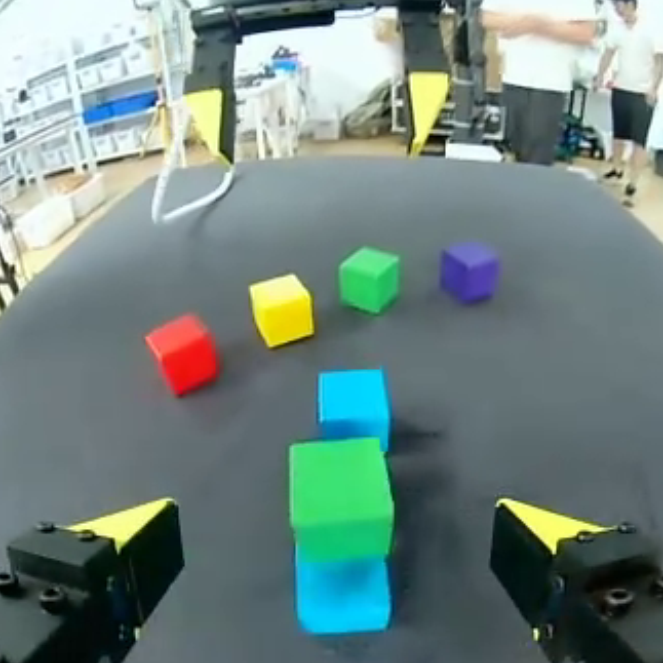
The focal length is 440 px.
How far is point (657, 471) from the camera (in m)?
0.181
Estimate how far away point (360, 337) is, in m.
0.272
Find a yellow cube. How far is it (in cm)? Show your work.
Location: (282, 298)
Opposite edges: (275, 278), (291, 341)
Size in the image = √((291 − 275)² + (341 − 278)²) = 65 px
Physical size ≈ 4.1 cm
Distance = focal length × physical size / size in the image = 440 × 4.1 / 65 = 27.8 cm
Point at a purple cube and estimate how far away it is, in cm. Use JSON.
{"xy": [469, 267], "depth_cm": 28.2}
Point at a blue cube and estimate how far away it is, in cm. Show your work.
Location: (349, 399)
Opposite edges: (319, 410), (388, 410)
Size in the image = 388 − 319 = 69 px
Physical size ≈ 3.0 cm
Distance = focal length × physical size / size in the image = 440 × 3.0 / 69 = 19.1 cm
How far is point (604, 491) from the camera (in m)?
0.177
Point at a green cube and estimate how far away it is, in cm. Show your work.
Location: (341, 501)
Opposite edges: (291, 503), (391, 496)
Size in the image = √((391 − 291)² + (503 − 496)²) = 100 px
Physical size ≈ 3.0 cm
Distance = focal length × physical size / size in the image = 440 × 3.0 / 100 = 13.2 cm
